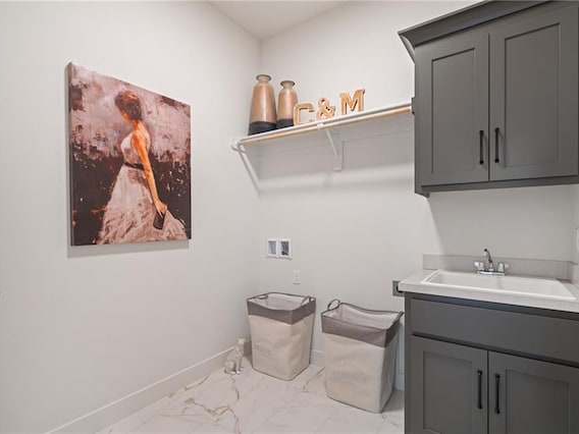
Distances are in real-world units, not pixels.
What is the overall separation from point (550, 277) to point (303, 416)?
1.64 m

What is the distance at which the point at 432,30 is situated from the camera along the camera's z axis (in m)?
1.77

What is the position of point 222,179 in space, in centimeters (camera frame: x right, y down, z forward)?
(-55, -31, 270)

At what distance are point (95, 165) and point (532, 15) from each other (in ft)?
7.86

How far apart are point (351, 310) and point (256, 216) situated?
1.22 meters

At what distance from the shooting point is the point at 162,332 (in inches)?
88.2

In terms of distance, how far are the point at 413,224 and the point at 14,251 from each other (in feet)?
7.45

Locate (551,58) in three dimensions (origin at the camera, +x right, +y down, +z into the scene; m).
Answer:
(1.24, -0.75, 1.48)

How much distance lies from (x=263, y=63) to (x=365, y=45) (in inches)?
41.0

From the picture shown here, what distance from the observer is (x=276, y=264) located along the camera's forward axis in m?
2.94

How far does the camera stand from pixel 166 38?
2.28m

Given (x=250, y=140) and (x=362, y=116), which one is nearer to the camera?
(x=362, y=116)

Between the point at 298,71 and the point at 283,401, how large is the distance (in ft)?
8.49

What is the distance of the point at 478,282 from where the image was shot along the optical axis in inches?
72.5

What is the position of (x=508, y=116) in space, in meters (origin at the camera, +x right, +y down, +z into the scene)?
(1.11, -0.51, 1.59)

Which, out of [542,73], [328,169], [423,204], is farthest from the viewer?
[328,169]

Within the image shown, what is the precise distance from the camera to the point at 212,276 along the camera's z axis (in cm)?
260

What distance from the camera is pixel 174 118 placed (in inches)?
90.5

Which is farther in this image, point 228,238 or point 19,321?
point 228,238

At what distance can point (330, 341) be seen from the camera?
2144 millimetres

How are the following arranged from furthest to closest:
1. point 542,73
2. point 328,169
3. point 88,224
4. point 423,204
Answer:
point 328,169, point 423,204, point 88,224, point 542,73

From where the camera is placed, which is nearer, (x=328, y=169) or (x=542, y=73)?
(x=542, y=73)

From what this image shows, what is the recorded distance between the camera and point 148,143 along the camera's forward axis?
2144 mm
